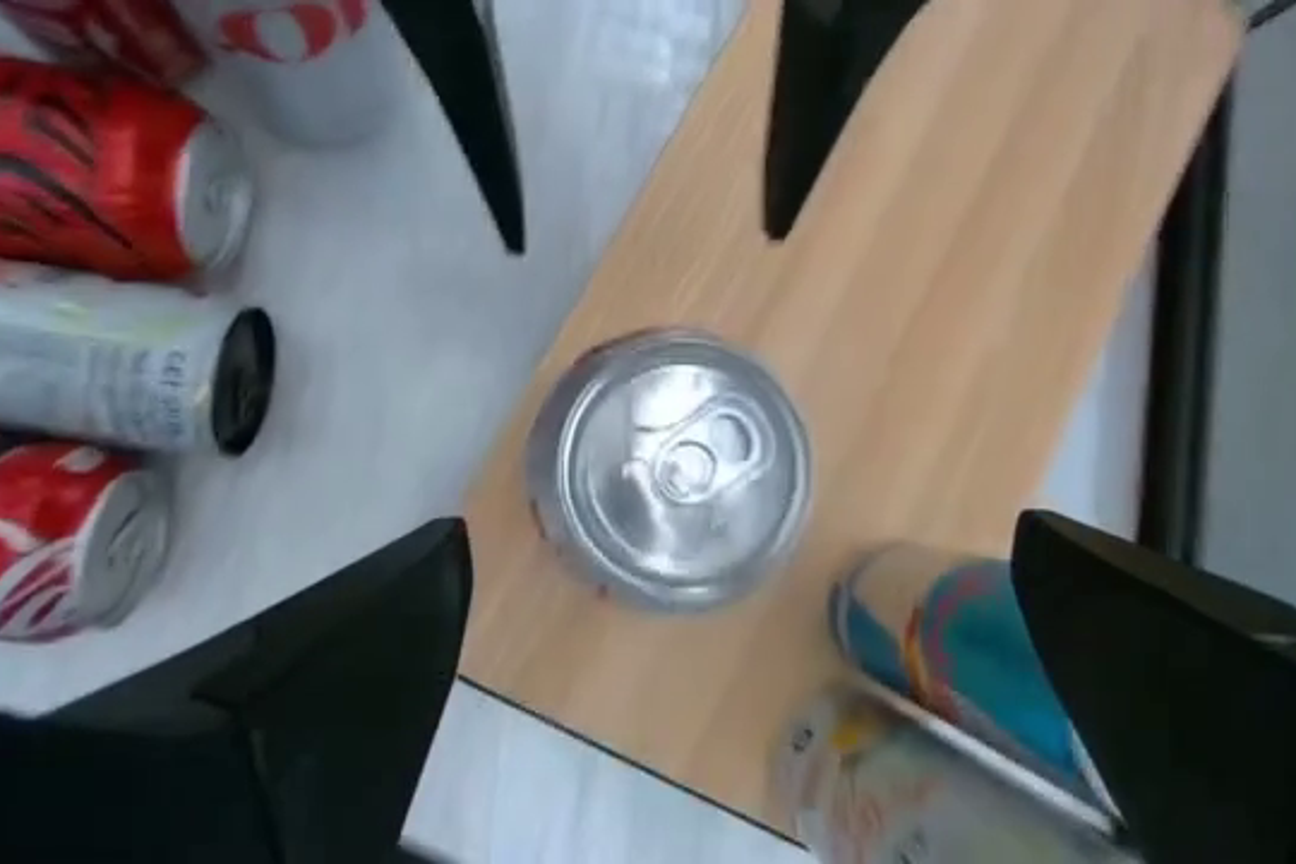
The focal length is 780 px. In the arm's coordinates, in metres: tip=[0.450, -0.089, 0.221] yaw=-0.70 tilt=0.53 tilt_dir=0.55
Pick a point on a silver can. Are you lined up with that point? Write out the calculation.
Silver can: pixel (670, 469)
Spot straight below the gripper: (668, 560)
Gap right in the picture ≈ 0.001 m
Gap up in the picture ≈ 0.019 m
Picture right, in the arm's axes = (cos(yaw), sin(yaw)) = (cos(-0.70), sin(-0.70)) = (0.765, -0.644)
Picture up, in the arm's axes = (-sin(yaw), cos(yaw)) = (0.644, 0.765)
Move = gap right * picture right + gap up * picture up = 0.001 * (0.765, -0.644) + 0.019 * (0.644, 0.765) = (0.013, 0.014) m
Goal = tip + move = (0.450, -0.089) + (0.013, 0.014) = (0.463, -0.075) m
Distance to move = sqrt(0.013^2 + 0.014^2) = 0.019 m
Lined up (within 0.02 m)? 0.019 < 0.02, so yes
